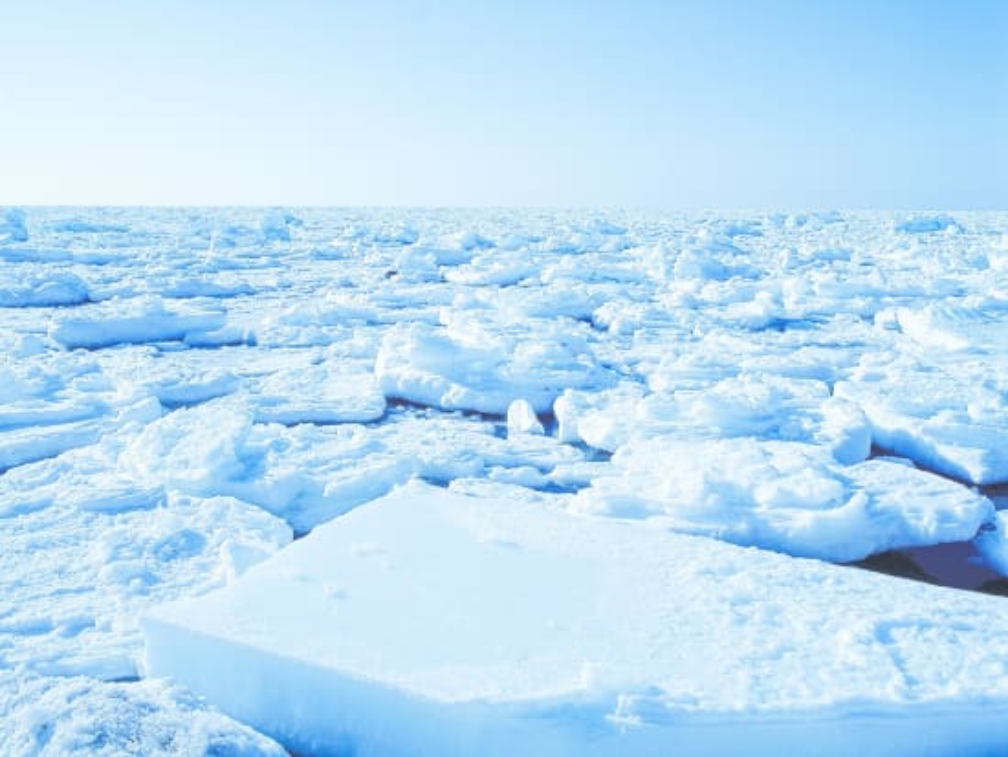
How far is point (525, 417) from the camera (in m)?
5.10
